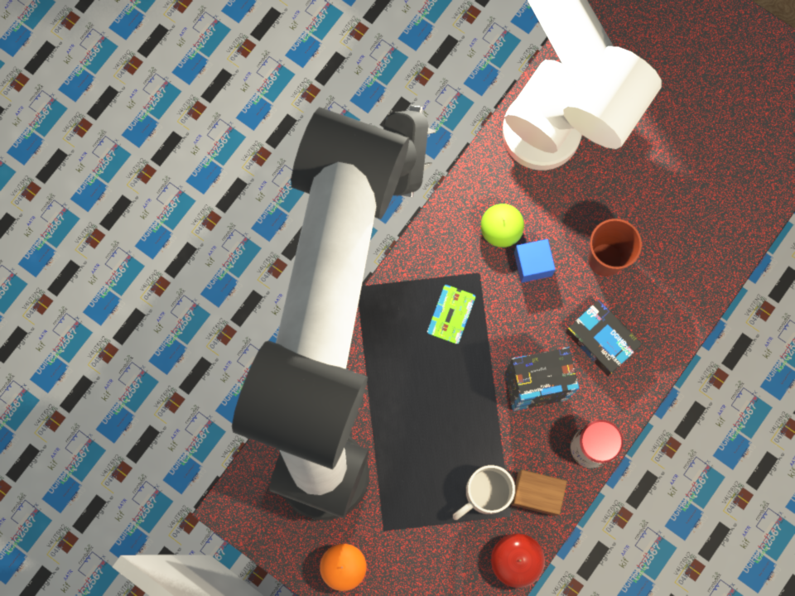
From the camera's point of view, is the point at x=646, y=427 more than 1 metre away? Format: JSON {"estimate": true}
Estimate the true distance between the mug at x=488, y=491 and the block at x=539, y=492. (Unit: m) Format: JSON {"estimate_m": 0.10}
what depth is the cup at x=614, y=247 at
(Unit: m) Format: JSON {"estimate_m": 2.17}
How far away from the viewer does the point at x=190, y=576 sit? (Unit: m) Format: JSON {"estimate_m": 2.16}
is the point at x=570, y=156 closer than 0.9 metres to the camera
Format: JSON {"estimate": false}
Report the depth value at the point at x=397, y=348. (Unit: m) Format: JSON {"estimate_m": 2.14}
Give an estimate of the distance between the cup at x=614, y=247 and the card at x=451, y=314. (Unit: m) Format: JSON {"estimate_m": 0.29}
